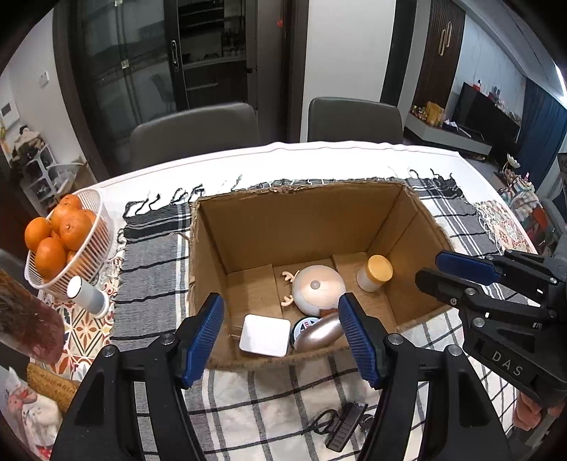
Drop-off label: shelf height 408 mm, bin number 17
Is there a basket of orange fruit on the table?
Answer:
Yes, there is.
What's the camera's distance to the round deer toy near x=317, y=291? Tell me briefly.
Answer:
Somewhere near 259 millimeters.
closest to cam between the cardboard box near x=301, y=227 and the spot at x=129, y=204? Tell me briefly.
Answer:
The cardboard box near x=301, y=227 is closest.
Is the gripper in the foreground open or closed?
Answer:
Open
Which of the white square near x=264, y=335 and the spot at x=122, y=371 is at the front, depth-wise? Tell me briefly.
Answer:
It looks like the spot at x=122, y=371 is nearer.
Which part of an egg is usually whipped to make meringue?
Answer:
The egg white
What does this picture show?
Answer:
Black robot arms reach around an open box holding a few small items on a dining table, with chairs and a living space behind.
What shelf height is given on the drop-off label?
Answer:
408 mm
